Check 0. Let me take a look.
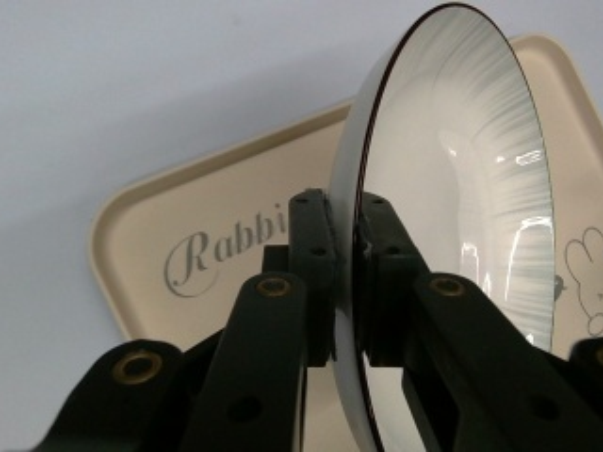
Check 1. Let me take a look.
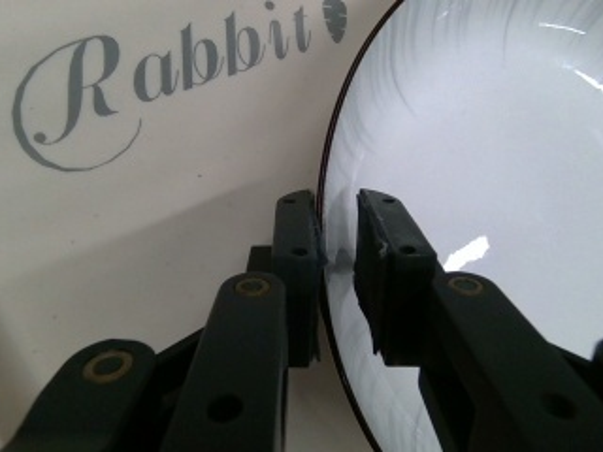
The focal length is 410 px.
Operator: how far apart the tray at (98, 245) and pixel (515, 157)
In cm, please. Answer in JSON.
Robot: {"estimate_cm": 12.6}
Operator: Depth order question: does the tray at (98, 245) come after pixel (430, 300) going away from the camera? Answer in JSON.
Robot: {"estimate": true}
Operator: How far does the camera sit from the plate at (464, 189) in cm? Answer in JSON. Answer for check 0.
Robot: {"estimate_cm": 19.9}
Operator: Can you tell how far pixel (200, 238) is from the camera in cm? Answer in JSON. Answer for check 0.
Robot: {"estimate_cm": 22.9}
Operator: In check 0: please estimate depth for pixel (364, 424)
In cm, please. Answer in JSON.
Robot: {"estimate_cm": 8.6}
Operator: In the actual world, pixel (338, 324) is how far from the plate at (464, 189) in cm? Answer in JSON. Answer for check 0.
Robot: {"estimate_cm": 13.5}
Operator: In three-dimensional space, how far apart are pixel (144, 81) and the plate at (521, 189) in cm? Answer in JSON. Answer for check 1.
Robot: {"estimate_cm": 11.8}
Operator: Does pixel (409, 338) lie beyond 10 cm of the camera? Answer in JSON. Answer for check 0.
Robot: {"estimate": false}
